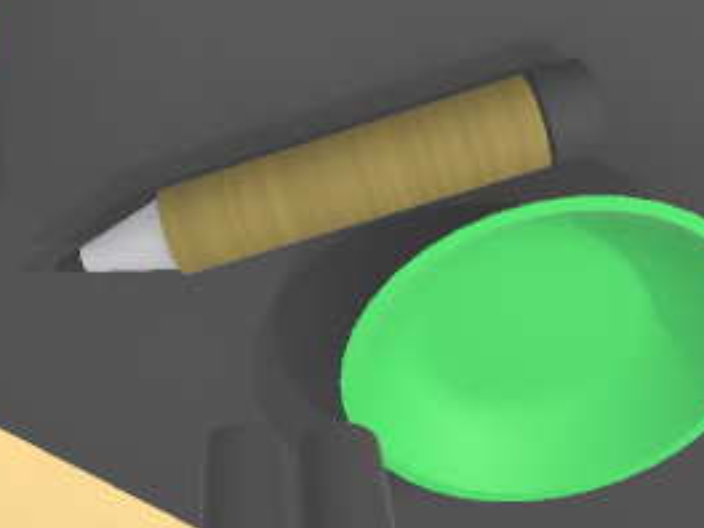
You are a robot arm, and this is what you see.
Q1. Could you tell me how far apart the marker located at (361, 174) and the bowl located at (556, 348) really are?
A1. about 2.8 in

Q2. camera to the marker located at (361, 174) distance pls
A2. about 6.2 in

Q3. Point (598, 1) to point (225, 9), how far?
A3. about 2.5 in

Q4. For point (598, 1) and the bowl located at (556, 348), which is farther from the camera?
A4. the bowl located at (556, 348)

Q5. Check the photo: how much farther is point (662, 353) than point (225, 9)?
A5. about 2.2 in

